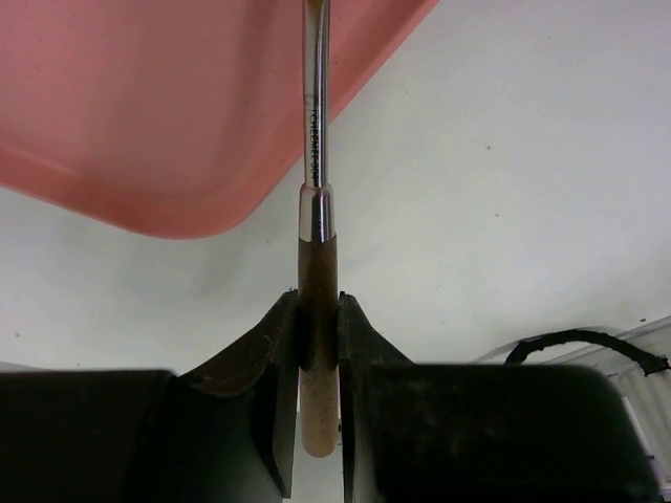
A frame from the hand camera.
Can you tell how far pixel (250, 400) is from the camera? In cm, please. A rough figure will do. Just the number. 6
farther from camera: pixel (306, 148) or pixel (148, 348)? pixel (148, 348)
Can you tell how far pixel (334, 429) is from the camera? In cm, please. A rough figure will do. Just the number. 13
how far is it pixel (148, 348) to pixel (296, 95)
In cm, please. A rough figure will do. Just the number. 21
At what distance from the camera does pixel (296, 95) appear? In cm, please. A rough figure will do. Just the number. 13
